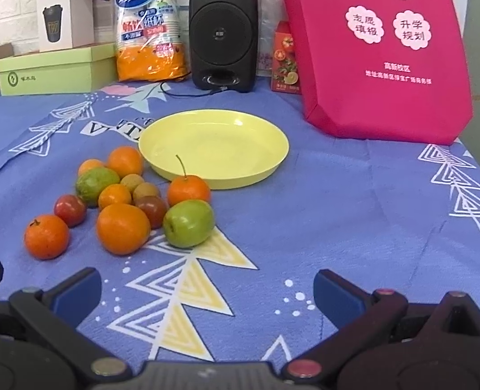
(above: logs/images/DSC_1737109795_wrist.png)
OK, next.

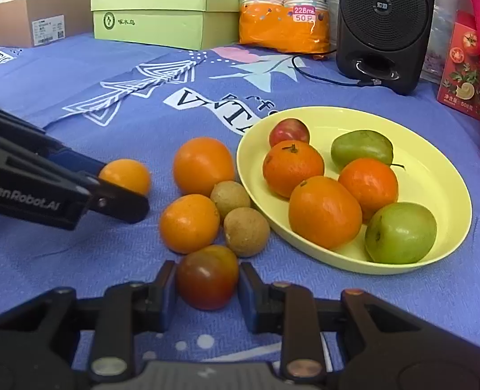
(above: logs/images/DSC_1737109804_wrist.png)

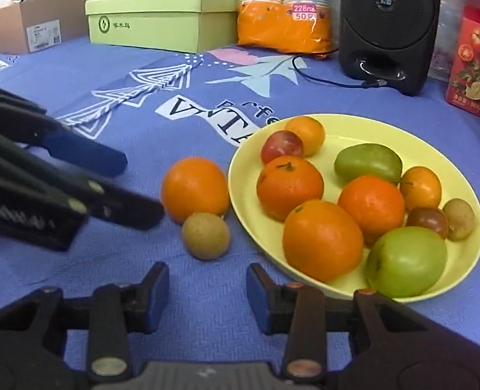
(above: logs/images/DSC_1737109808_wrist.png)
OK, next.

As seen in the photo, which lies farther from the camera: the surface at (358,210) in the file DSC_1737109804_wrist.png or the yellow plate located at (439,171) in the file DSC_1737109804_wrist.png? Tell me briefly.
The yellow plate located at (439,171) in the file DSC_1737109804_wrist.png lies farther out.
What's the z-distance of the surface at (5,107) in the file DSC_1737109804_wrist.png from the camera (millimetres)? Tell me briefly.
The depth is 335 millimeters.
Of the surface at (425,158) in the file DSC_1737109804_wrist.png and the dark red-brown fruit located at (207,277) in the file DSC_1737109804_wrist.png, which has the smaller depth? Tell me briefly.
Should be the dark red-brown fruit located at (207,277) in the file DSC_1737109804_wrist.png.
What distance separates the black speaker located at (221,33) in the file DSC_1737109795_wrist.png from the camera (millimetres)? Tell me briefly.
The camera is 563 millimeters from the black speaker located at (221,33) in the file DSC_1737109795_wrist.png.
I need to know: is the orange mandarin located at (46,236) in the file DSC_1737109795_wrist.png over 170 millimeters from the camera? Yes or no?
yes
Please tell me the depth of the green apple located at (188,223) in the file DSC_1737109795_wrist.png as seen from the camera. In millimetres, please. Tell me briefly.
I'd estimate 266 millimeters.
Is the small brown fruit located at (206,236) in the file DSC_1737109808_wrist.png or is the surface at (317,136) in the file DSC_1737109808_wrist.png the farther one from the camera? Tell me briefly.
the surface at (317,136) in the file DSC_1737109808_wrist.png
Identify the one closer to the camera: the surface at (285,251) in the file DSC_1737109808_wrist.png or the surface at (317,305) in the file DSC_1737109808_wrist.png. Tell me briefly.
the surface at (317,305) in the file DSC_1737109808_wrist.png
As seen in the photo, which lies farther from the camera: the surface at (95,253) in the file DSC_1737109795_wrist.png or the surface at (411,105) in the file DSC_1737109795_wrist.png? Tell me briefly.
The surface at (411,105) in the file DSC_1737109795_wrist.png is the more distant one.
